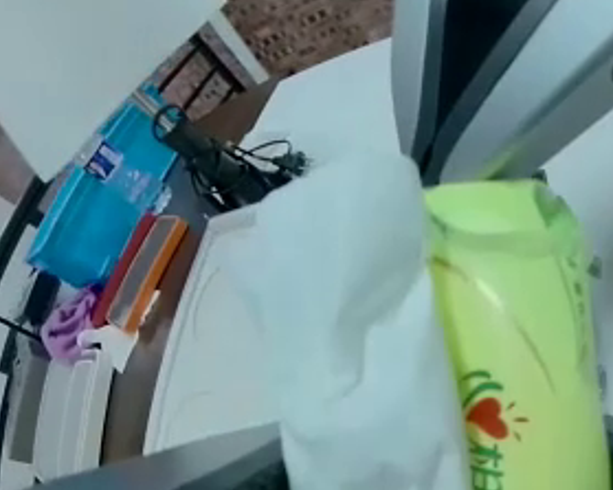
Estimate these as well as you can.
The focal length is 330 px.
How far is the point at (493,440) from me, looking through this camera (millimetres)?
It's roughly 60 millimetres from the lens.

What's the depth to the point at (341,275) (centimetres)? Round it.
8 centimetres from the camera.

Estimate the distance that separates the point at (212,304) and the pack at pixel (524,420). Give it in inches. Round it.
They're about 9 inches apart.

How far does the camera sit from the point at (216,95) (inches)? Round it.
Somewhere near 97 inches.

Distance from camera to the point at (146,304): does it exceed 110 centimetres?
no

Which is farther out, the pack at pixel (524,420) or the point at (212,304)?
I'd go with the point at (212,304).

